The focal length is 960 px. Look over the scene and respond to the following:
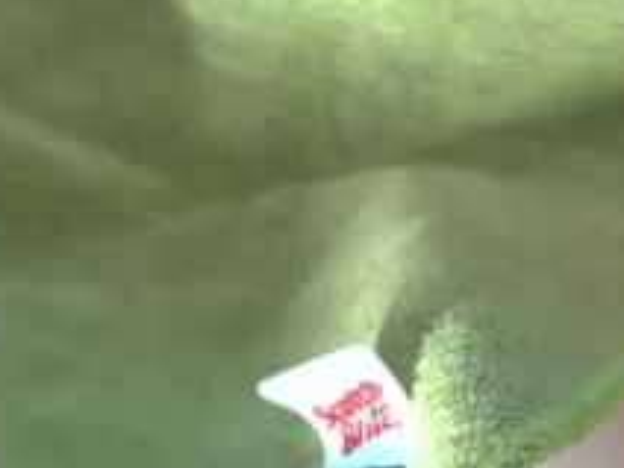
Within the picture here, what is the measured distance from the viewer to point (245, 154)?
1.041 ft

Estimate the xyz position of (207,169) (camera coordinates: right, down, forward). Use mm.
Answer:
(-32, -21, 317)

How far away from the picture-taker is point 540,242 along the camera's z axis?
254 millimetres

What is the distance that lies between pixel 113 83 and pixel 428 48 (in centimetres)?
10.9

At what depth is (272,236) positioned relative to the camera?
0.295 m

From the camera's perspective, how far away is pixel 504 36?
0.280 metres

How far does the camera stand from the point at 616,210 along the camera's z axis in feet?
0.843

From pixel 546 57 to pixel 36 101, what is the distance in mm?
166

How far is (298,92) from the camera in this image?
12.39 inches

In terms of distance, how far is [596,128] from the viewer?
27.2 centimetres

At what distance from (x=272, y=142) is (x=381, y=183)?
0.137ft

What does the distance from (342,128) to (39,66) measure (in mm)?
106

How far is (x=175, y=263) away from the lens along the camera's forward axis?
11.49 inches

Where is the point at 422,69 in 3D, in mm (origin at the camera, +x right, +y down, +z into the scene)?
(35, -51, 294)

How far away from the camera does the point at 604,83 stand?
0.270m

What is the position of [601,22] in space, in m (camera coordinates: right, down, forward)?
(0.084, -0.062, 0.268)
